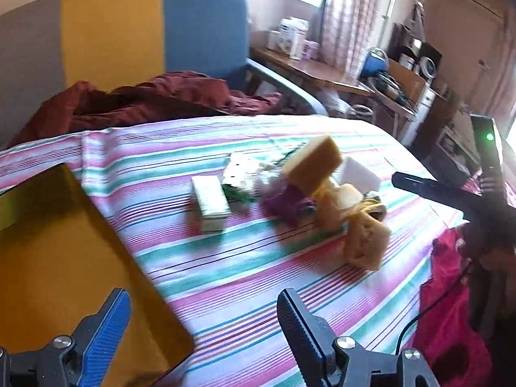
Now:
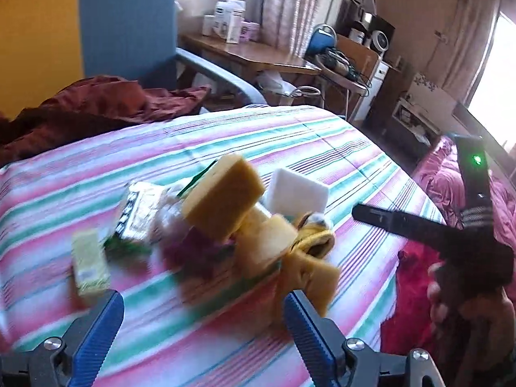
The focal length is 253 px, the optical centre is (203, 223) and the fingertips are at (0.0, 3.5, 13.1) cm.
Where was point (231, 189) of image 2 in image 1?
[321, 158]
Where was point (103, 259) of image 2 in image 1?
[224, 196]
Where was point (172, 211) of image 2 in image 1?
[271, 174]
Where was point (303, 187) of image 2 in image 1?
[363, 174]
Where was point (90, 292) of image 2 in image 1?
[215, 216]
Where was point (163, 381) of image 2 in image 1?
[262, 295]
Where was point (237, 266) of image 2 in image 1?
[316, 222]
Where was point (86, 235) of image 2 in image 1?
[203, 180]
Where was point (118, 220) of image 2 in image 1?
[229, 174]
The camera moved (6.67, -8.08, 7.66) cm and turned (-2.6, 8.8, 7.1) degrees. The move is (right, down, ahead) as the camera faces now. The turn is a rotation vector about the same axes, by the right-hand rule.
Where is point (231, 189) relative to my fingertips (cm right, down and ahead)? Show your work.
In image 1: (321, 158)
Lens distortion: too large to triangulate
Depth ≈ 22.1 cm
Right of the camera = (x - centre x) × depth / focal length = (231 - 203) × 22.1 / 253 = 2.4 cm
Down from the camera = (y - centre y) × depth / focal length = (189 - 223) × 22.1 / 253 = -3.0 cm
From the fingertips = (right, down, depth) - fingertips = (2.4, -3.0, 22.1) - (0.0, 3.5, 13.1) = (2.4, -6.5, 9.0) cm
Between the fingers? no
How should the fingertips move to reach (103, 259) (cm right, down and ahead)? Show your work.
In image 1: (224, 196)
Lens distortion: too large to triangulate
Depth ≈ 22.6 cm
Right of the camera ≈ -9.5 cm
Down from the camera ≈ 3.5 cm
From the fingertips = (right, down, depth) - fingertips = (-9.5, 3.5, 22.6) - (0.0, 3.5, 13.1) = (-9.5, 0.0, 9.5) cm
Between the fingers? no
